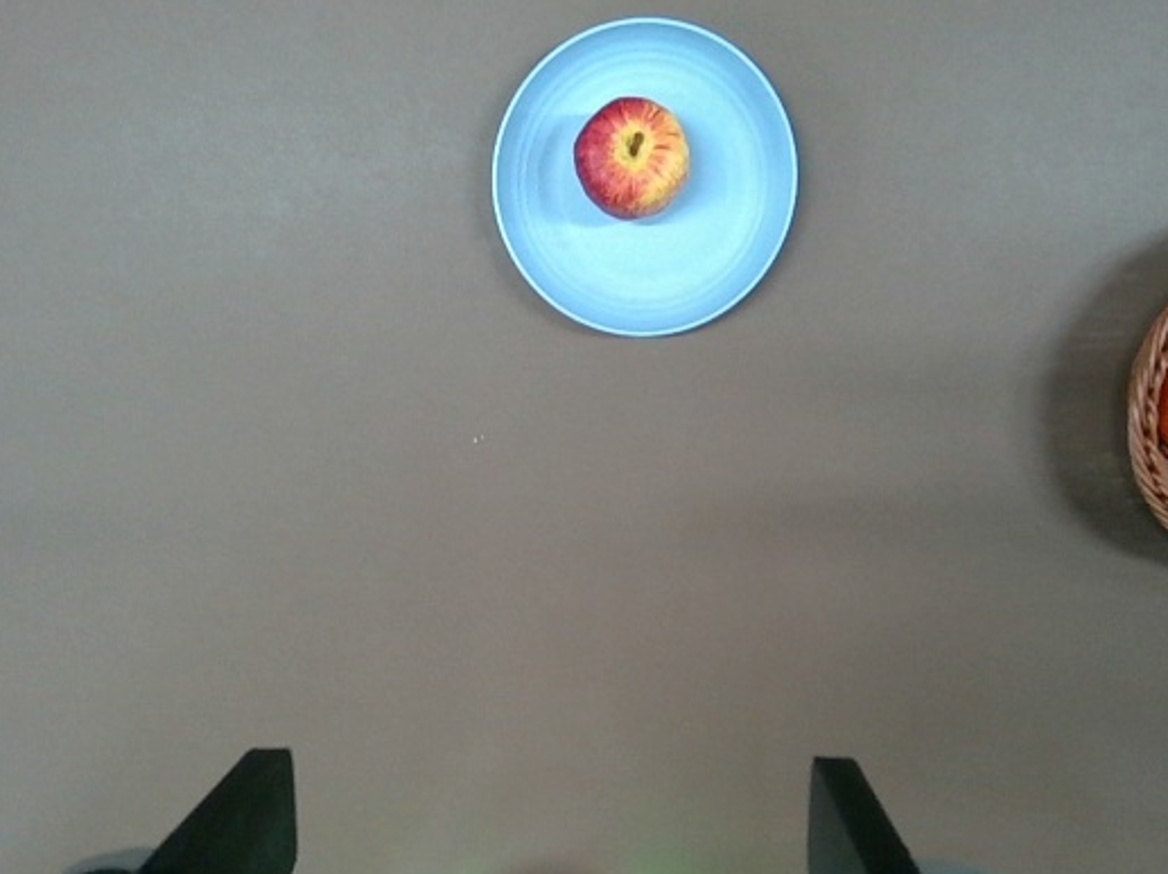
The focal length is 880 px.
(1) Give me the width of the apple, please. Measure in mm.
Solution: 69 millimeters.
(2) Taking depth into account, what's the distance between the apple at (633, 156) and the blue plate at (663, 274)? Measure in mm.
Solution: 93 millimeters.
(3) I need the width of the blue plate. Measure in mm.
Solution: 198 millimeters.
